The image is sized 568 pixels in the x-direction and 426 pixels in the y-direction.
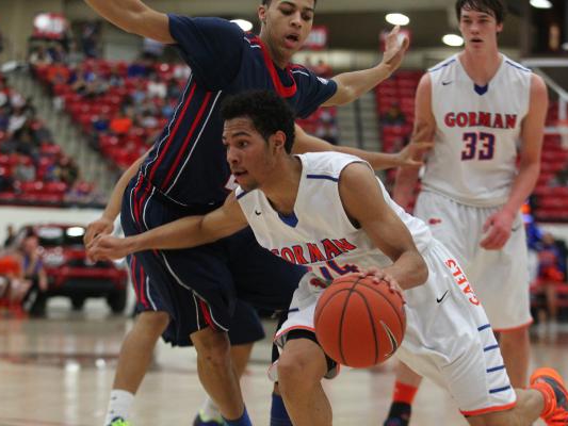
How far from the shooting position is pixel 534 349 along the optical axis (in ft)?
39.0

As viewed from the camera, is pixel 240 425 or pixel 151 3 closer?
pixel 240 425

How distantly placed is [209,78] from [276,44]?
1.14 ft

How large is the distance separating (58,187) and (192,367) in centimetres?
1444

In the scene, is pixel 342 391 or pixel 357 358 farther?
pixel 342 391

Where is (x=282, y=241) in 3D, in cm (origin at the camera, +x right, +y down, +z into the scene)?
(0, 11, 406)

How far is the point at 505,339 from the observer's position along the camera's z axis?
18.5 ft

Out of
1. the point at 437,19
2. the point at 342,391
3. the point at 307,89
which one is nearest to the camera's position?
the point at 307,89

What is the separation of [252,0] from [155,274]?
26.8 meters

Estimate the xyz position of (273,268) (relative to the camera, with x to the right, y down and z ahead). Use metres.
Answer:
(-0.05, 0.25, 4.77)

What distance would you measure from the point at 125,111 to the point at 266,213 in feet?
77.8

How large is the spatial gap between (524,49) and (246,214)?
1543 cm

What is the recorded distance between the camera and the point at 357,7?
30530mm

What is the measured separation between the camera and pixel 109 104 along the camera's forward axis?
1090 inches

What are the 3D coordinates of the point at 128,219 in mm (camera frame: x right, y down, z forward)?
(-697, 31, 4730)

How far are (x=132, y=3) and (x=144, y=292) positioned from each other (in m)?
1.60

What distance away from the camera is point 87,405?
658 centimetres

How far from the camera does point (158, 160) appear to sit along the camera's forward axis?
4512mm

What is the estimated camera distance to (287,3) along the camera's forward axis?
440 centimetres

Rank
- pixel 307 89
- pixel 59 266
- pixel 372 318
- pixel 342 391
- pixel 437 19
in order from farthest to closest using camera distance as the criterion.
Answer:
pixel 437 19, pixel 59 266, pixel 342 391, pixel 307 89, pixel 372 318

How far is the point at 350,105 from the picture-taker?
29638mm

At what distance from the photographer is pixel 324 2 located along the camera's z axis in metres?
30.0
